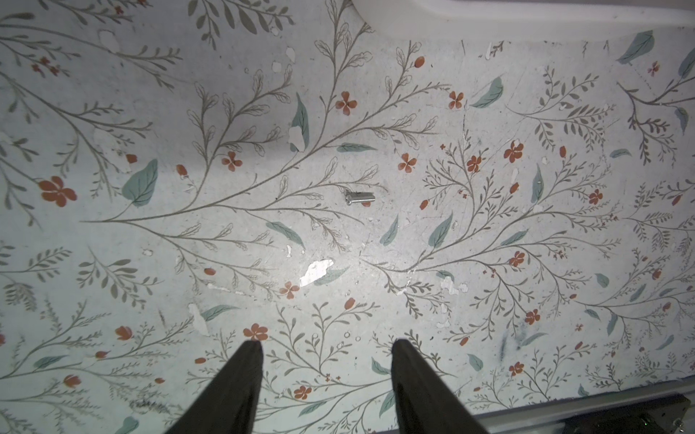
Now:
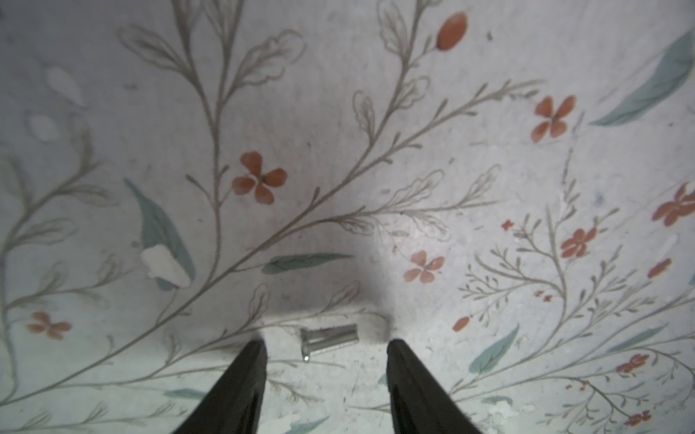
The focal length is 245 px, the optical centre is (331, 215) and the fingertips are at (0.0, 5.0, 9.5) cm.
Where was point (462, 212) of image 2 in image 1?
[423, 135]
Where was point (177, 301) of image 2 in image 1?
[295, 159]
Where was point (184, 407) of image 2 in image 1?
[272, 239]
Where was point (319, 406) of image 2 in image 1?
[345, 255]
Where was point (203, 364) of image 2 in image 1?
[294, 204]
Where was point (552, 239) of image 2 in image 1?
[462, 159]
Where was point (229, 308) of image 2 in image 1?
[317, 168]
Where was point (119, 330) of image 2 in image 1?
[262, 171]
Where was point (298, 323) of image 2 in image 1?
[346, 185]
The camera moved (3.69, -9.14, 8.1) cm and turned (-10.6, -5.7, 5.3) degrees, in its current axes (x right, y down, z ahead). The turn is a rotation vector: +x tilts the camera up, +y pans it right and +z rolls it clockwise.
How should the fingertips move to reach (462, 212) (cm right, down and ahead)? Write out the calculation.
Same point in image 1: (423, 135)
Lens distortion: small
Corrected for the turn = (423, 135) rotated by (10.6, 5.7, -5.3) degrees = (451, 65)
Shift in y = 65 - 212 = -147 px
Pixels from centre = 65 - 215 = -150 px
Depth = (focal length × move down - pixels from centre × move ahead) / shift = (245 × (-9.14) - (-150) × 8.1) / (-147) = (-2239.3 - (-1215)) / (-147) = -1024.3 / (-147) = 7.0 cm
Right of the camera = (x - centre x) × depth / focal length = (462 - 331) × 7.0 / 245 = 3.7 cm
Down from the camera = (y - centre y) × depth / focal length = (212 - 215) × 7.0 / 245 = -0.1 cm
From the fingertips = (right, down, depth) - fingertips = (3.7, -0.1, 7.0) - (0.0, 5.0, 9.5) = (3.7, -5.1, -2.5) cm
Is that point where the fingertips would close? no
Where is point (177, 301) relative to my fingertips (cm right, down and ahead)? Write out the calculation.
Same point in image 1: (295, 159)
Lens distortion: small
Corrected for the turn = (295, 159) rotated by (10.6, 5.7, -5.3) degrees = (311, 112)
Shift in y = 112 - 301 = -189 px
Pixels from centre = 112 - 215 = -103 px
Depth = (focal length × move down - pixels from centre × move ahead) / shift = (245 × (-9.14) - (-103) × 8.1) / (-189) = (-2239.3 - (-834.3)) / (-189) = -1405 / (-189) = 7.4 cm
Right of the camera = (x - centre x) × depth / focal length = (177 - 331) × 7.4 / 245 = -4.7 cm
Down from the camera = (y - centre y) × depth / focal length = (301 - 215) × 7.4 / 245 = 2.6 cm
From the fingertips = (right, down, depth) - fingertips = (-4.7, 2.6, 7.4) - (0.0, 5.0, 9.5) = (-4.7, -2.4, -2.1) cm
Is that point where the fingertips would close? no
